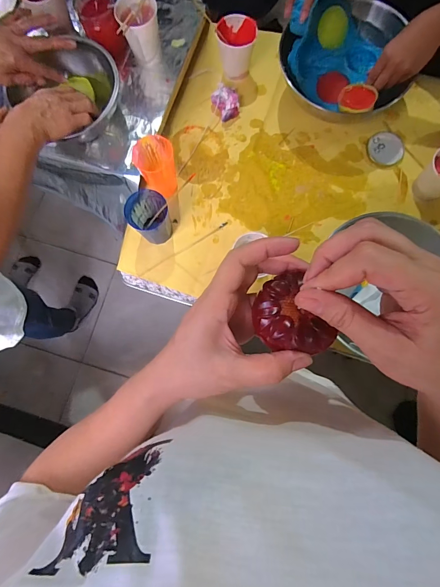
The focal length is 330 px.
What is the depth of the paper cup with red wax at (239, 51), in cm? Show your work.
Edges: (230, 14), (241, 78)
Actual size ≈ 13.0 cm
Size in pixels = √((241 − 230)² + (78 − 14)²) = 65 px
Depth = focal length × actual size / size in pixels = 330 × 13.0 / 65 = 66.0 cm
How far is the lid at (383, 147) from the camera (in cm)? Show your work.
Edges: (366, 149), (404, 149)
Actual size ≈ 7.6 cm
Size in pixels = 404 − 366 = 38 px
Depth = focal length × actual size / size in pixels = 330 × 7.6 / 38 = 66.0 cm
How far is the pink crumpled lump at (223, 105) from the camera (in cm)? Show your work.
Edges: (223, 83), (223, 122)
Actual size ≈ 7.8 cm
Size in pixels = 122 − 83 = 39 px
Depth = focal length × actual size / size in pixels = 330 × 7.8 / 39 = 66.0 cm
